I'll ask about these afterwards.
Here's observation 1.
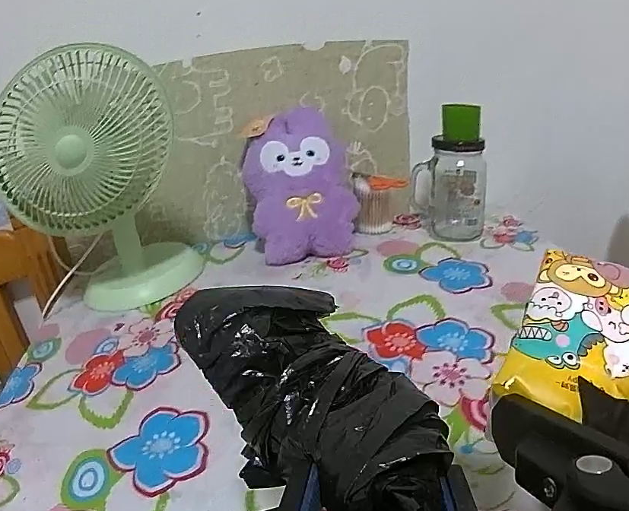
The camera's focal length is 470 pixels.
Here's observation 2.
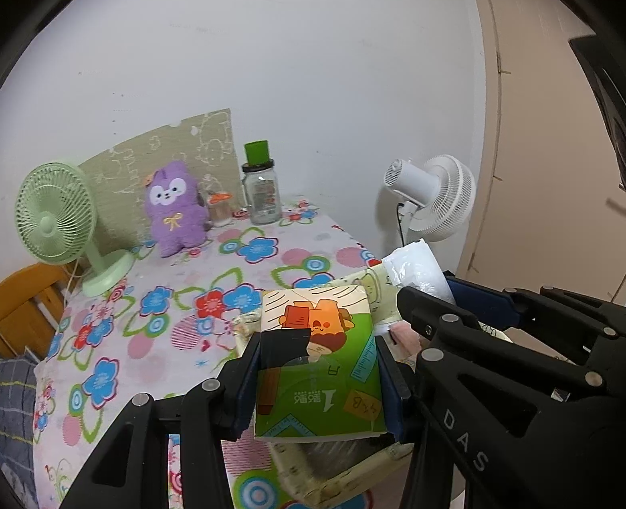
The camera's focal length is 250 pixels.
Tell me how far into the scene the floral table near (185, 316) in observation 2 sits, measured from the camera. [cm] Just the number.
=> 33.3
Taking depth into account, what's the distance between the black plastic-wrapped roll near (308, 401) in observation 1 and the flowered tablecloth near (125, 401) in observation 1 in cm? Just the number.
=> 32.2
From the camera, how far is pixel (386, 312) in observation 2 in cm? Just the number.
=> 26.7
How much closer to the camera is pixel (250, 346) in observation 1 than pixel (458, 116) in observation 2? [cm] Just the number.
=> 64.7
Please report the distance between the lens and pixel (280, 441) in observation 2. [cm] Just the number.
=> 7.5
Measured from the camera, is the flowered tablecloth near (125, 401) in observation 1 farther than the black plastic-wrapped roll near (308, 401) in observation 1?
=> Yep
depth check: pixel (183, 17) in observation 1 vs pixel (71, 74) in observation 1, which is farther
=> pixel (183, 17) in observation 1
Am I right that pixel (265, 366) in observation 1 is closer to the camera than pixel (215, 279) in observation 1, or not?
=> Yep
